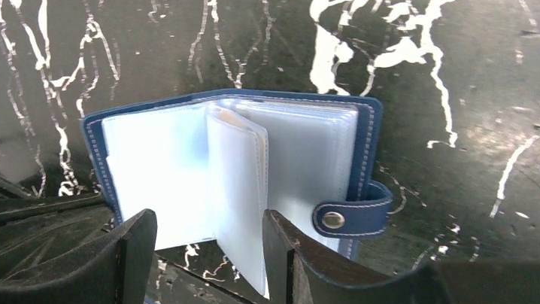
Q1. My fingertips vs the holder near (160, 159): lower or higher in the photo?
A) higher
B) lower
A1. B

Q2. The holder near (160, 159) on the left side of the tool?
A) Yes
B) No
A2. A

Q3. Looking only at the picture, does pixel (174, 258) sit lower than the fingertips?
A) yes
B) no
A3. A

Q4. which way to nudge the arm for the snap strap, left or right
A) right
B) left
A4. A

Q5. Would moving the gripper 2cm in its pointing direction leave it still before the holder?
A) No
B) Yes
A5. B

